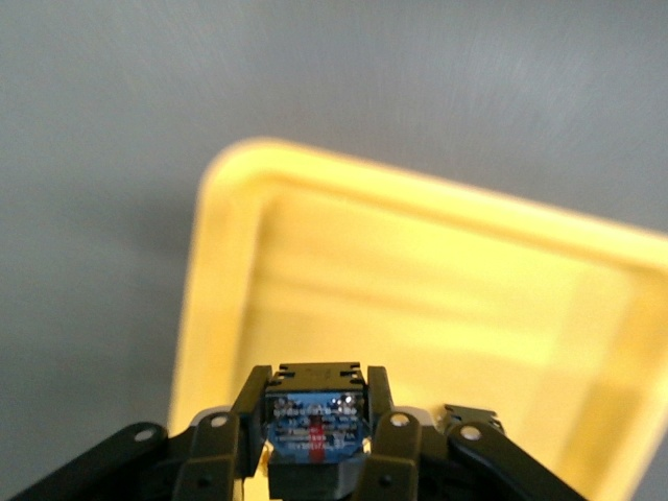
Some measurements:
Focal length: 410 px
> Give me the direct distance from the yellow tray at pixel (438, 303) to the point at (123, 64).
23.1 centimetres
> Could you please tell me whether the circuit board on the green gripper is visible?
Yes, but the gripper is black.
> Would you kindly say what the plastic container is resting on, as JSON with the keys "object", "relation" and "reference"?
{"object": "yellow tray", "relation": "on", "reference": "grey surface"}
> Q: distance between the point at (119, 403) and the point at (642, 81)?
37.9 centimetres
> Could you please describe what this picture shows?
A black robotic gripper with an exposed blue circuit board is seen in front of a blurry, empty-looking yellow tray on a plain grey surface.
